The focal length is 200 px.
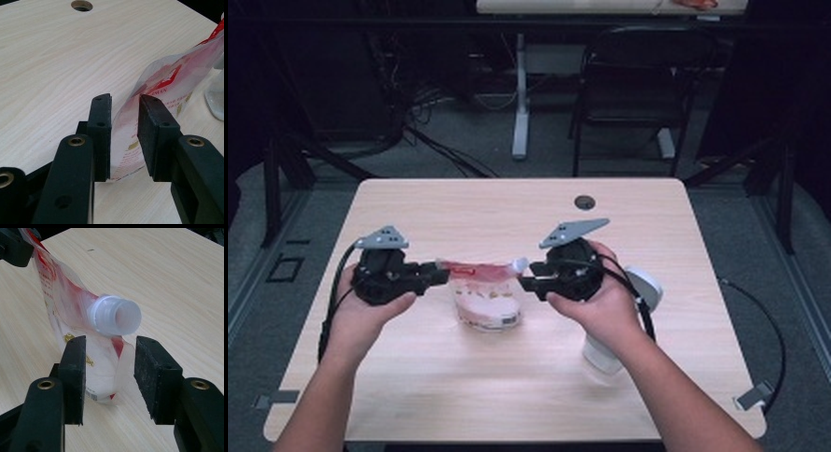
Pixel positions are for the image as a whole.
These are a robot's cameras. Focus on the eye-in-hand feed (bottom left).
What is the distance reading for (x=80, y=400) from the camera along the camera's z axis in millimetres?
73

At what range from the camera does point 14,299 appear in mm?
368

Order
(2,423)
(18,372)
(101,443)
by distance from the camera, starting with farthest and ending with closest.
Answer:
(18,372) → (101,443) → (2,423)

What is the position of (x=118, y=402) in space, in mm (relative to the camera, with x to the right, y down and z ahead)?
(7, 82, 269)

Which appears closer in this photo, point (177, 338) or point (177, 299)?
point (177, 338)

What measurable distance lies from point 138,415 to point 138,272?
271 mm

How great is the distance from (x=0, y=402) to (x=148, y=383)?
0.253 m

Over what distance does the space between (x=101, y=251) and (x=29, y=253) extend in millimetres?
307

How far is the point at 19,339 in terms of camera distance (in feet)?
1.049

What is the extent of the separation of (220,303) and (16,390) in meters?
0.355

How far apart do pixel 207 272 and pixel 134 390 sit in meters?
0.278

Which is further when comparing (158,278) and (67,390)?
(158,278)

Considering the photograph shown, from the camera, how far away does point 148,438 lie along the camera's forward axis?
246 millimetres

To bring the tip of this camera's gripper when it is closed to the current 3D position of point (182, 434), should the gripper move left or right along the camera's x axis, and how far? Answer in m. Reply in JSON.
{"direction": "right", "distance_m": 0.025}

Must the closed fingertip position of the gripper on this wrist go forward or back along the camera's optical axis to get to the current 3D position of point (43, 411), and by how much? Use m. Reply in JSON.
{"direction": "back", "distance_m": 0.058}

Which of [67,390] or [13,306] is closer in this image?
[67,390]

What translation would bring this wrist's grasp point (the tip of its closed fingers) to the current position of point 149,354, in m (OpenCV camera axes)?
(0.017, 0.000, -0.026)

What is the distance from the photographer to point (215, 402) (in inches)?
2.53

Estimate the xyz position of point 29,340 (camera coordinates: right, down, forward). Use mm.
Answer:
(-135, 1, 319)

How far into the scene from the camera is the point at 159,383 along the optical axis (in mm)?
78

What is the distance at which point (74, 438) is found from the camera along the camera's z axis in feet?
0.800

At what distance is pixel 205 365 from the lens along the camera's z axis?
29.8 cm

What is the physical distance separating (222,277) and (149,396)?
1.271ft

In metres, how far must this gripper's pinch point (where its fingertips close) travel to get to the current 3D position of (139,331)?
0.222

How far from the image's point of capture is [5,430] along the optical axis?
0.197 ft

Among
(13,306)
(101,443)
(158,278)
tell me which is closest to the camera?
(101,443)

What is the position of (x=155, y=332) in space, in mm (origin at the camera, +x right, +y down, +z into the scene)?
(67, -11, 327)
